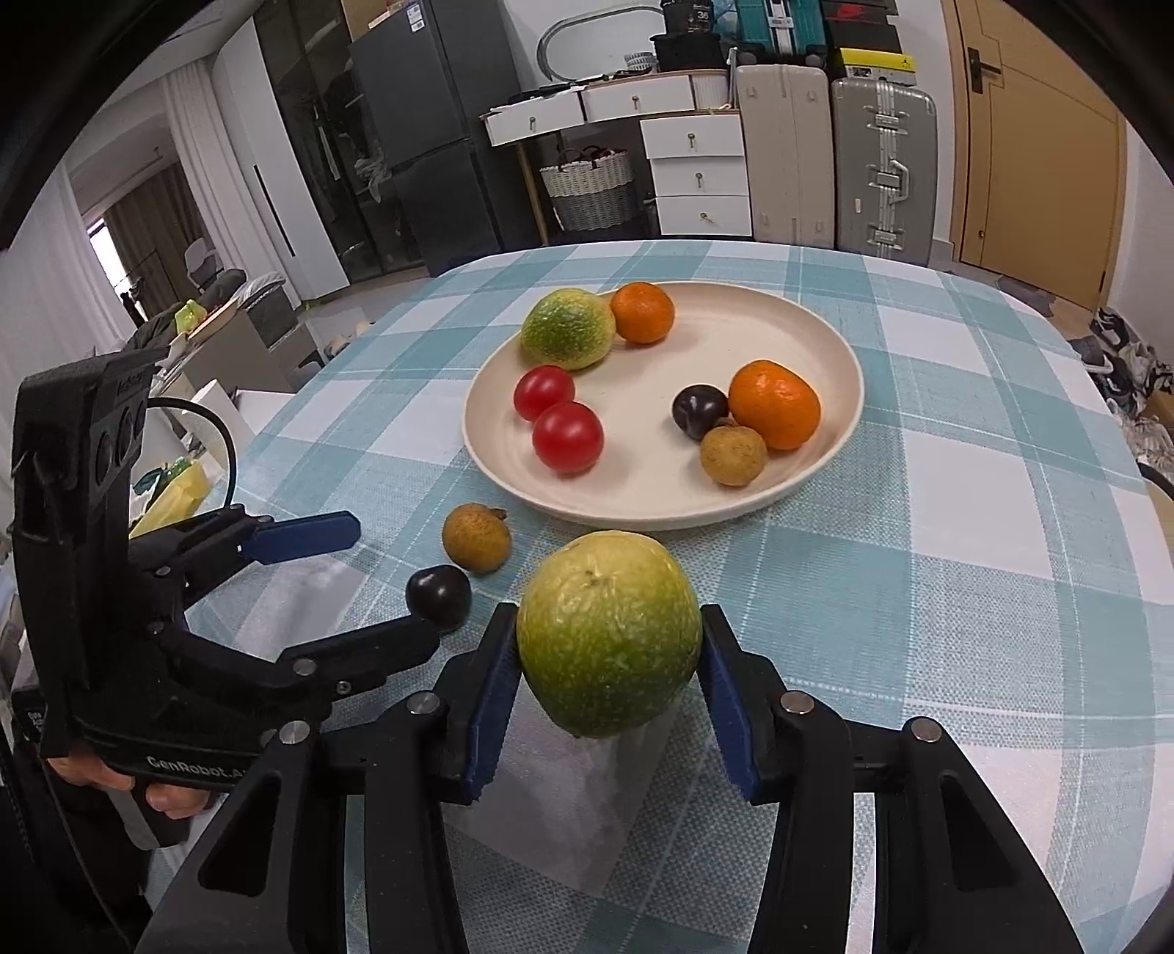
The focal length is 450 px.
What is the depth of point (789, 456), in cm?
20.2
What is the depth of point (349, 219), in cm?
208.2
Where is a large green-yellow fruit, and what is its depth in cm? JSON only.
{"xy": [610, 661], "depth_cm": 9.5}
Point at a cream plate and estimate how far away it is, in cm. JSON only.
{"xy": [844, 368], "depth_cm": 20.9}
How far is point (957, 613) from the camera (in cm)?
13.9
